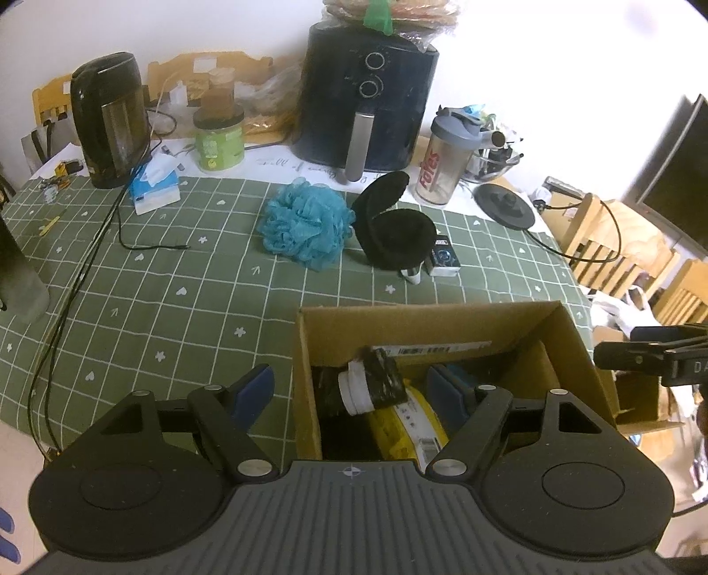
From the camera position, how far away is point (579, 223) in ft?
1.95

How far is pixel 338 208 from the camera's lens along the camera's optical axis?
42.6 centimetres

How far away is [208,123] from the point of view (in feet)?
1.59

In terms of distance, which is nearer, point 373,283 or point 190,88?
point 373,283

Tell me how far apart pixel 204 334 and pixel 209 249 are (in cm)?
14.3

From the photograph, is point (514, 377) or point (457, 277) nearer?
point (514, 377)

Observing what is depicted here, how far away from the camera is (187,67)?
703mm

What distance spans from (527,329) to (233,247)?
0.41 m

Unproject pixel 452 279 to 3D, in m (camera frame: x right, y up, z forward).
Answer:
(0.160, 0.024, 0.503)

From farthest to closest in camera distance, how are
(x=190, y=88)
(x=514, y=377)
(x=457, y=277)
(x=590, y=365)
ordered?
1. (x=190, y=88)
2. (x=457, y=277)
3. (x=514, y=377)
4. (x=590, y=365)

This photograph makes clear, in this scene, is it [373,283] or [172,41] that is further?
[172,41]

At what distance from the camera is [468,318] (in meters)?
0.27

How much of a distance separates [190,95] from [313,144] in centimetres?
40.9

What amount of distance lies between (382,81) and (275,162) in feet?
0.88

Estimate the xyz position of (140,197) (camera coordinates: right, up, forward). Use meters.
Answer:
(-0.356, 0.166, 0.458)

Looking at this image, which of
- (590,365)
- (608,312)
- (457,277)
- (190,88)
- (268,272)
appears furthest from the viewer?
(190,88)

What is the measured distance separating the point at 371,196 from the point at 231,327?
24.7cm

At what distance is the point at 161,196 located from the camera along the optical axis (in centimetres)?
48.3

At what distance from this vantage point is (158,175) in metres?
0.48

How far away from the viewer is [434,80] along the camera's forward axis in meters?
0.76

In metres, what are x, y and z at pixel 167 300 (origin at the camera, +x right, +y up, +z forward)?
(-0.247, -0.007, 0.394)

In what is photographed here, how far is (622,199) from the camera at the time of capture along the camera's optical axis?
3.074 ft

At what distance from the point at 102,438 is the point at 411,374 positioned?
298mm
